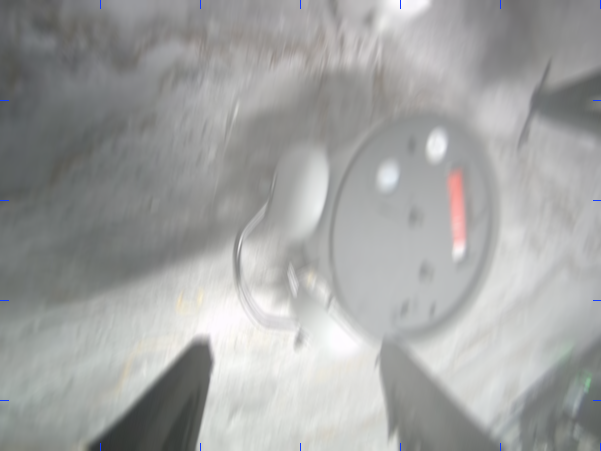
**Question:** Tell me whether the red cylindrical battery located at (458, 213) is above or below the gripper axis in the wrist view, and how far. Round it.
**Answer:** up by 1 inch

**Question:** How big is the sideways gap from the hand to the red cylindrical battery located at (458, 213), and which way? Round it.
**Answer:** right by 4 inches

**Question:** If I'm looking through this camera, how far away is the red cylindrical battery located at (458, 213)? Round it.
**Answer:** approx. 6 inches

